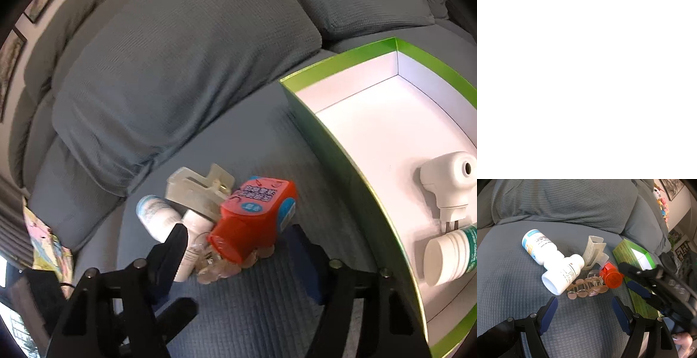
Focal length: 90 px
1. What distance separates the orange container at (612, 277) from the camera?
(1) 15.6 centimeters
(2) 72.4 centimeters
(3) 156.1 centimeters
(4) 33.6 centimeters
(1) 15.6 centimeters
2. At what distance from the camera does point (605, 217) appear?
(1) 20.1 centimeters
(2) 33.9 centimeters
(2) 33.9 centimeters
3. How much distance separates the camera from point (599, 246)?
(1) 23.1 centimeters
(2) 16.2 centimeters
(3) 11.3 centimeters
(2) 16.2 centimeters
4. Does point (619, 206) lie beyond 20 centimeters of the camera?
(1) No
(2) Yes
(2) Yes
